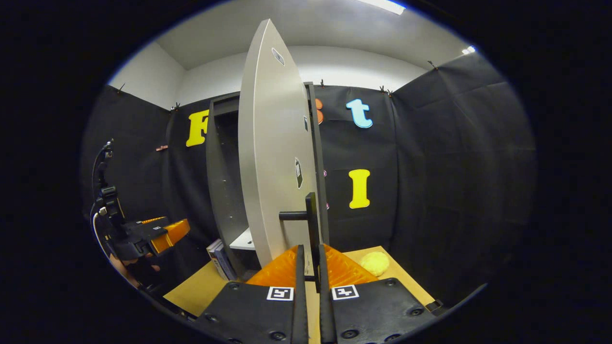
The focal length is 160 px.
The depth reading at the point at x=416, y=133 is 28.6 inches.
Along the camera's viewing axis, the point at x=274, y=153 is 5.8 inches out.
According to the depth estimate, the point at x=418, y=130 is 27.6 inches from the camera.
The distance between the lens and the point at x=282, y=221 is 5.6 inches.
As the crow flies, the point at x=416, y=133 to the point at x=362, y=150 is 14.7 inches.
